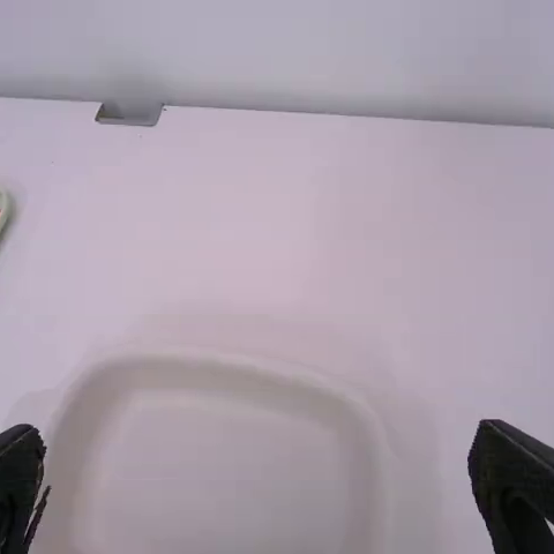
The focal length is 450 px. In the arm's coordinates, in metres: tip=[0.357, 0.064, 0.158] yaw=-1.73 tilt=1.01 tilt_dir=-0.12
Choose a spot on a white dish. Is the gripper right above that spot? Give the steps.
White dish: pixel (219, 364)
Going straight down, the gripper lands at: (280, 518)
Offset right in the picture ≈ -0.033 m
Offset up in the picture ≈ 0.082 m
Picture right, in the arm's axes = (cos(yaw), sin(yaw)) = (cos(-1.73), sin(-1.73)) = (-0.159, -0.987)
Picture up, in the arm's axes = (-sin(yaw), cos(yaw)) = (0.987, -0.159)
Move = offset right × picture right + offset up × picture up = -0.033 × (-0.159, -0.987) + 0.082 × (0.987, -0.159) = (0.086, 0.020) m
Goal = tip + move = (0.357, 0.064) + (0.086, 0.020) = (0.443, 0.084) m
Length of the move = √(0.086² + 0.020²) = 0.088 m
Lined up (within 0.02 m)? 0.088 ≥ 0.02, so no
